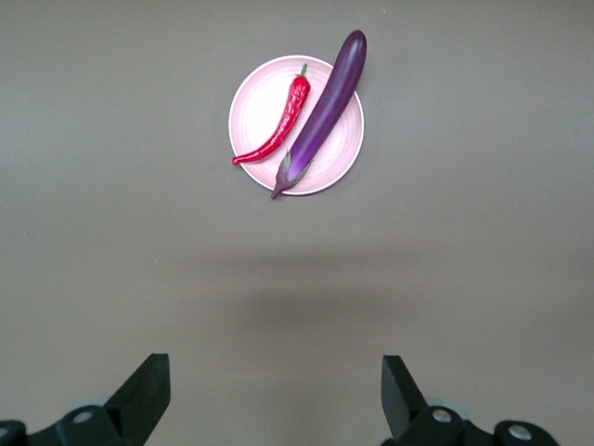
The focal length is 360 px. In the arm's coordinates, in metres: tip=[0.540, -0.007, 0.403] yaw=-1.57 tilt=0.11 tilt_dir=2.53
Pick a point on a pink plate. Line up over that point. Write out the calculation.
Pink plate: pixel (260, 107)
Where the gripper would land: (308, 222)
Offset right in the image ≈ -0.070 m
Offset up in the image ≈ 0.175 m
Image right, in the arm's axes = (cos(yaw), sin(yaw)) = (cos(-1.57), sin(-1.57)) = (0.001, -1.000)
Image up, in the arm's axes = (-sin(yaw), cos(yaw)) = (1.000, 0.001)
Move = offset right × image right + offset up × image up = -0.070 × (0.001, -1.000) + 0.175 × (1.000, 0.001) = (0.175, 0.070) m
Goal = tip + move = (0.540, -0.007) + (0.175, 0.070) = (0.715, 0.063) m
Distance to move = √(0.175² + 0.070²) = 0.188 m
Already lined up (within 0.02 m)? 0.188 ≥ 0.02, so no
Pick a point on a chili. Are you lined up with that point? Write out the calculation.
Chili: pixel (286, 121)
Where the gripper would land: (308, 222)
Offset right in the image ≈ -0.029 m
Offset up in the image ≈ 0.151 m
Image right, in the arm's axes = (cos(yaw), sin(yaw)) = (cos(-1.57), sin(-1.57)) = (0.001, -1.000)
Image up, in the arm's axes = (-sin(yaw), cos(yaw)) = (1.000, 0.001)
Move = offset right × image right + offset up × image up = -0.029 × (0.001, -1.000) + 0.151 × (1.000, 0.001) = (0.151, 0.029) m
Goal = tip + move = (0.540, -0.007) + (0.151, 0.029) = (0.691, 0.022) m
Distance to move = √(0.151² + 0.029²) = 0.154 m
Lined up (within 0.02 m)? 0.154 ≥ 0.02, so no
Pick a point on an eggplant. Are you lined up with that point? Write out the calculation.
Eggplant: pixel (325, 102)
Where the gripper would land: (308, 222)
Offset right in the image ≈ 0.027 m
Offset up in the image ≈ 0.171 m
Image right, in the arm's axes = (cos(yaw), sin(yaw)) = (cos(-1.57), sin(-1.57)) = (0.001, -1.000)
Image up, in the arm's axes = (-sin(yaw), cos(yaw)) = (1.000, 0.001)
Move = offset right × image right + offset up × image up = 0.027 × (0.001, -1.000) + 0.171 × (1.000, 0.001) = (0.171, -0.027) m
Goal = tip + move = (0.540, -0.007) + (0.171, -0.027) = (0.711, -0.034) m
Distance to move = √(0.171² + (-0.027)²) = 0.173 m
Lined up (within 0.02 m)? 0.173 ≥ 0.02, so no
